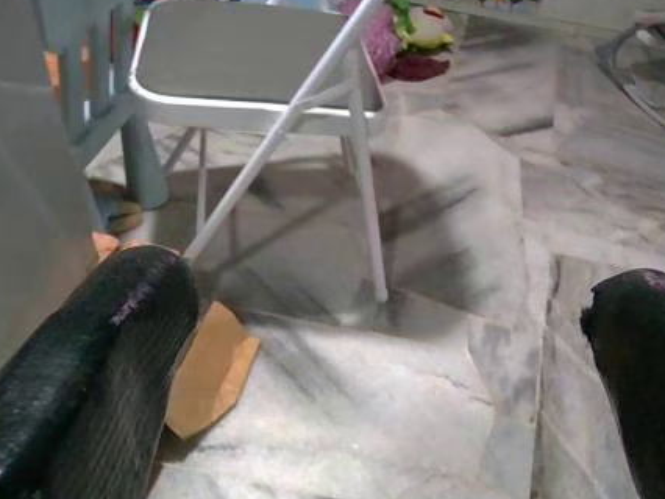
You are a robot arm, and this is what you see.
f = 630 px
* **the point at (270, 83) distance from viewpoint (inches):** 35.7
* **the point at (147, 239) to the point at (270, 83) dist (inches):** 17.6
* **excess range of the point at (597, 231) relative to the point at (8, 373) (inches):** 51.3
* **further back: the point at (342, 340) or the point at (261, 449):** point at (342, 340)
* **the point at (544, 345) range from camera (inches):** 44.4
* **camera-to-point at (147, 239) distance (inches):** 47.1
